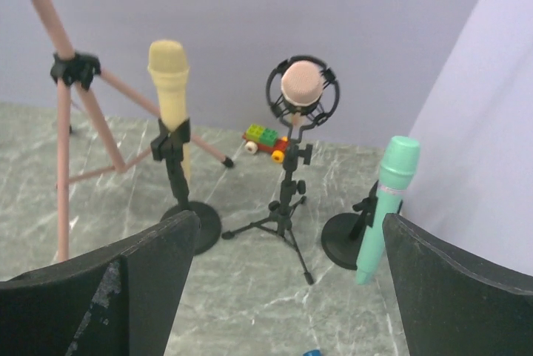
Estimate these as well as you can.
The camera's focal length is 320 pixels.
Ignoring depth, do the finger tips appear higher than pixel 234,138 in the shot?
no
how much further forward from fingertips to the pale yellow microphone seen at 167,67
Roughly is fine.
27 cm
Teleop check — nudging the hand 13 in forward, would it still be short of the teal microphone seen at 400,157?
no
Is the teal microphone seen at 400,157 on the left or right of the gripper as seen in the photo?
right
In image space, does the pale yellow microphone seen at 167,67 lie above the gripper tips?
yes
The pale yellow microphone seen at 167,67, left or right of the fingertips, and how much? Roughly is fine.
16 cm to the left
